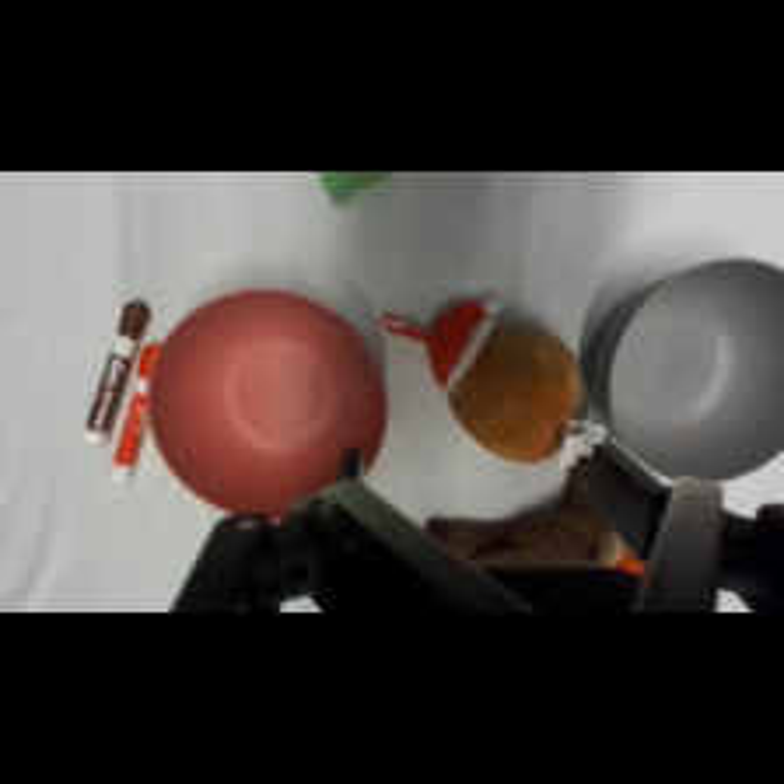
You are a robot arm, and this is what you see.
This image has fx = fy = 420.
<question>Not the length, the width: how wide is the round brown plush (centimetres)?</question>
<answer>8.2 cm.</answer>
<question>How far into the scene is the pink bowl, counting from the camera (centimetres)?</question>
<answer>36.5 cm.</answer>
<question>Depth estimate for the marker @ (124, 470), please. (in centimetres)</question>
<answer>36.2 cm.</answer>
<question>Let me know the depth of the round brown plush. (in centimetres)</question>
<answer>30.7 cm.</answer>
